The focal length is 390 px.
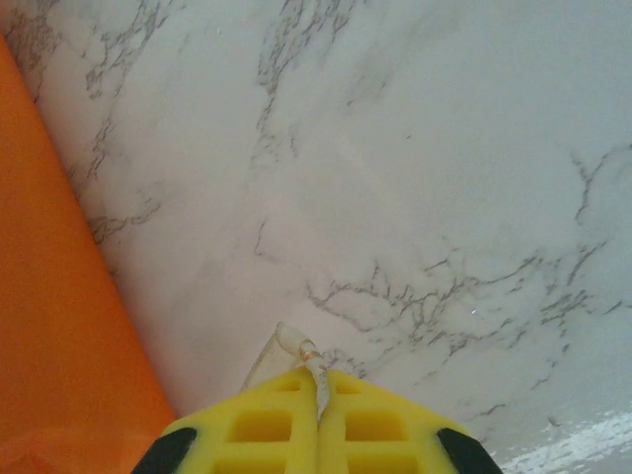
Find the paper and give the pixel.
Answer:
(49, 296)

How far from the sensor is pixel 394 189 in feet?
0.413

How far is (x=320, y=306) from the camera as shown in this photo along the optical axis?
144 millimetres

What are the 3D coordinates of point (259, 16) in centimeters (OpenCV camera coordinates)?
(-2.0, -7.8, 13.5)

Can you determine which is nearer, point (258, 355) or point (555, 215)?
point (555, 215)

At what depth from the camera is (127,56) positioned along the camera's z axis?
0.160m

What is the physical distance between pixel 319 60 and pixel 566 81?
0.073 meters

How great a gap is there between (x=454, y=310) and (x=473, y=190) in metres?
0.039

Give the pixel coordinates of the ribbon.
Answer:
(297, 346)

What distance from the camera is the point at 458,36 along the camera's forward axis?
112 millimetres

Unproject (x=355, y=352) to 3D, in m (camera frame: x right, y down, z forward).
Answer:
(0.015, 0.041, 0.141)

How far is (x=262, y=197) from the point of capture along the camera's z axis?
14.6cm

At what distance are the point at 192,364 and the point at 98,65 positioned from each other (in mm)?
138

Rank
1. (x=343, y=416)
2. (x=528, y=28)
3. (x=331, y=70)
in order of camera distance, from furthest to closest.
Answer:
(x=331, y=70)
(x=528, y=28)
(x=343, y=416)

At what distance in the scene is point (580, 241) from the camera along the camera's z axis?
10.8 cm

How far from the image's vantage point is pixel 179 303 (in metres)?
0.171

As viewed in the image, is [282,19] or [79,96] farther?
[79,96]

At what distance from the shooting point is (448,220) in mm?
121

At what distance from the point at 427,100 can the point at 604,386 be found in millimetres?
99
